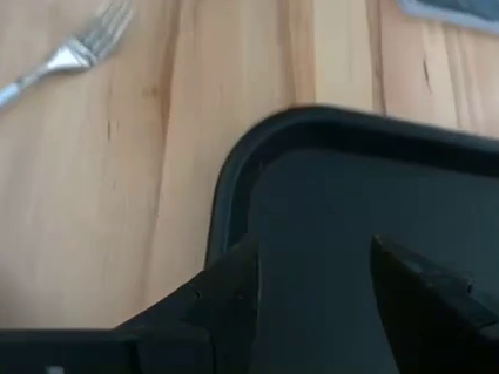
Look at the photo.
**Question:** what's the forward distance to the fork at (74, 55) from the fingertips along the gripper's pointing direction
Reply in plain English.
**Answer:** Along the gripper's pointing direction, the fork at (74, 55) lies ahead of the fingertips by 13.6 cm.

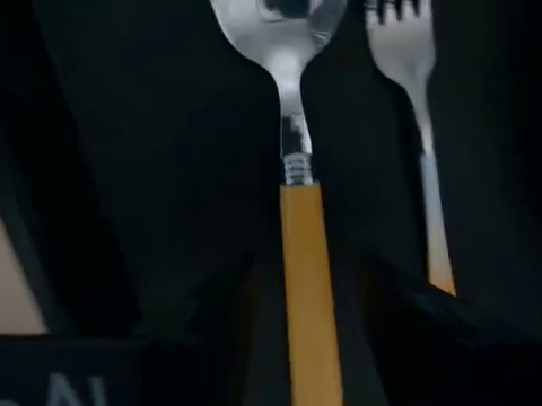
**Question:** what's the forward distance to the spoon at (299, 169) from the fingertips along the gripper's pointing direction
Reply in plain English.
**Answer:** Along the gripper's pointing direction, the spoon at (299, 169) lies ahead of the fingertips by 1.1 cm.

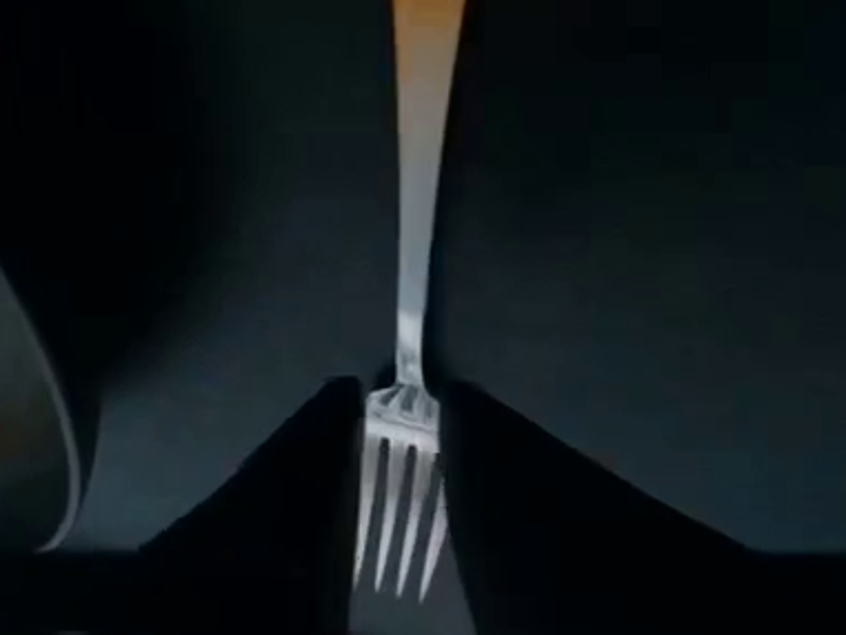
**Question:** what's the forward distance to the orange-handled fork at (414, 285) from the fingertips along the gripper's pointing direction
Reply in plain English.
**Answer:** Along the gripper's pointing direction, the orange-handled fork at (414, 285) lies ahead of the fingertips by 2.5 cm.

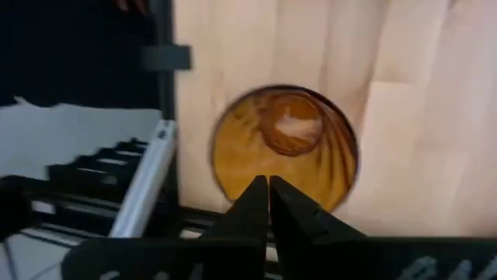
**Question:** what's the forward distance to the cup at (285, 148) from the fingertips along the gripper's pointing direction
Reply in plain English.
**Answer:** Along the gripper's pointing direction, the cup at (285, 148) lies ahead of the fingertips by 14.3 cm.

